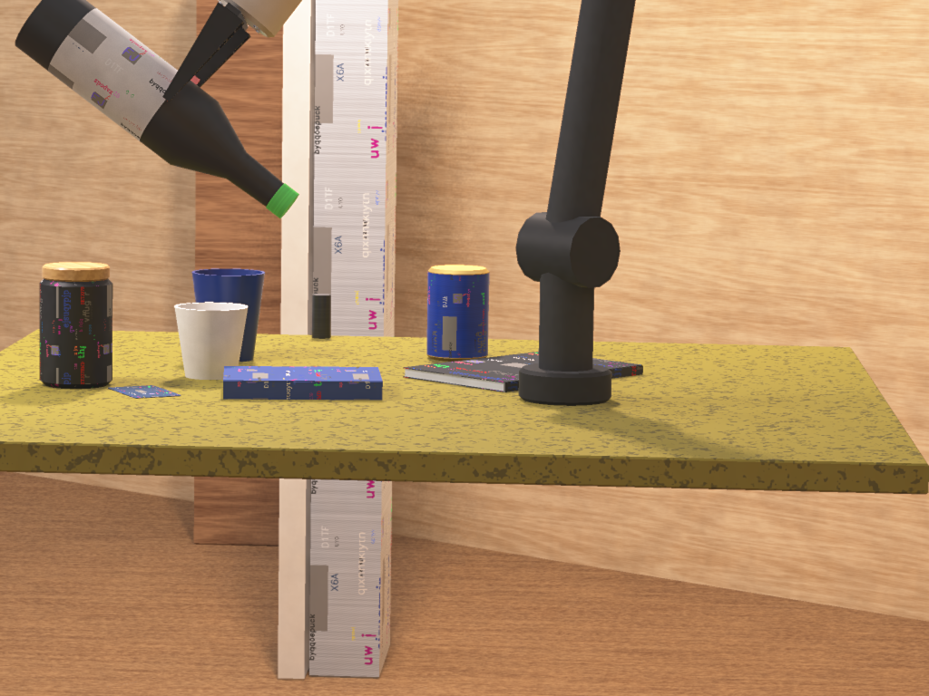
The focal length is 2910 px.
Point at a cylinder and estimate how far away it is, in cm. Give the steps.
Pixel: (321, 315)
Edges: (321, 294), (321, 338)
Apparent size = 338 - 294 = 44 px
Real size: about 5.7 cm
Distance from the camera = focal length * real size / apparent size = 2910 * 5.7 / 44 = 377.0 cm
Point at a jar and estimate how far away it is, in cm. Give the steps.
Pixel: (75, 325)
Edges: (76, 262), (76, 388)
Apparent size = 388 - 262 = 126 px
Real size: about 13.8 cm
Distance from the camera = focal length * real size / apparent size = 2910 * 13.8 / 126 = 318.7 cm
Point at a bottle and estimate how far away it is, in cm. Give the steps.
Pixel: (139, 97)
Edges: (33, 10), (290, 207)
Apparent size = sqrt((290 - 33)^2 + (207 - 10)^2) = 324 px
Real size: about 30.4 cm
Distance from the camera = focal length * real size / apparent size = 2910 * 30.4 / 324 = 273.0 cm
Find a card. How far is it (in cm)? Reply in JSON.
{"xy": [144, 391], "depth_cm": 318.3}
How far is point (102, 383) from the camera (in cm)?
321.3
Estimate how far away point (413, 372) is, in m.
3.332
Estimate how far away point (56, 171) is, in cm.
703.3
